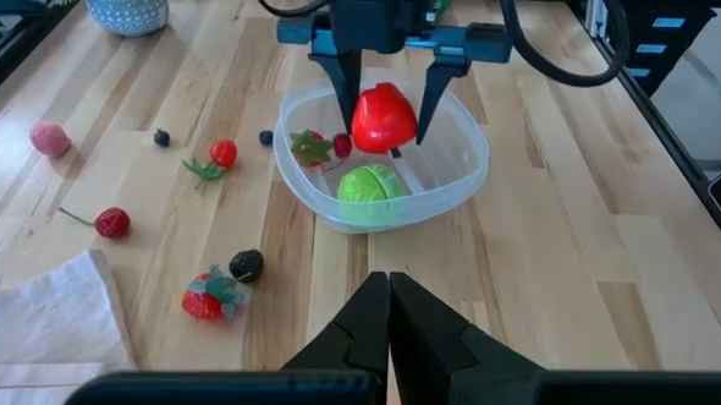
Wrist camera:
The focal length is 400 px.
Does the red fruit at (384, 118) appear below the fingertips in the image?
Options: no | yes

no

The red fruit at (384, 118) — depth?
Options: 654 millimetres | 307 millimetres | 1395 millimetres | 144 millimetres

307 millimetres

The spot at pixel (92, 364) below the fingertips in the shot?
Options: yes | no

yes

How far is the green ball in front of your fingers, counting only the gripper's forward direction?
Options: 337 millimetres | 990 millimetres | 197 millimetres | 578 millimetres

197 millimetres

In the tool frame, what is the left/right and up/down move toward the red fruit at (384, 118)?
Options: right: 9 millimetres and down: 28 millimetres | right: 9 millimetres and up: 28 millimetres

right: 9 millimetres and up: 28 millimetres

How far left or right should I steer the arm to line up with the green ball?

Left: 2 millimetres

